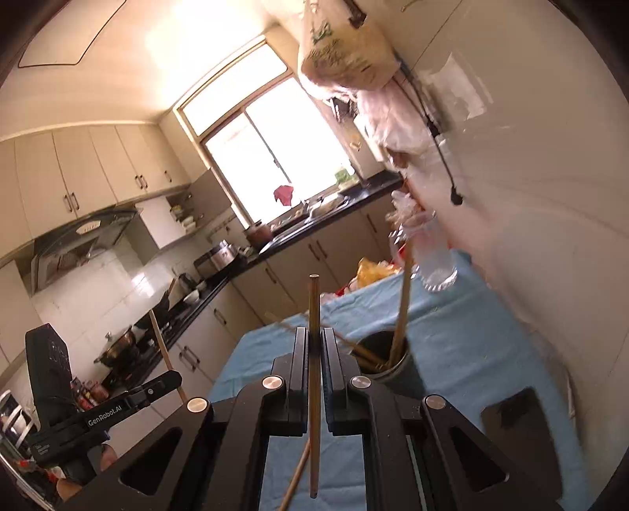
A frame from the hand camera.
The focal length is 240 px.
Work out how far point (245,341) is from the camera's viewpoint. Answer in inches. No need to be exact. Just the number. 29
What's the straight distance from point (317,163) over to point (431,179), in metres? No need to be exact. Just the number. 1.34
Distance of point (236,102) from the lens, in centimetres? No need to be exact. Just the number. 177
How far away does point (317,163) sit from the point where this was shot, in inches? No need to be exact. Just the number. 75
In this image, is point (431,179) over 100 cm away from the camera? no
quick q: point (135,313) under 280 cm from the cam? yes
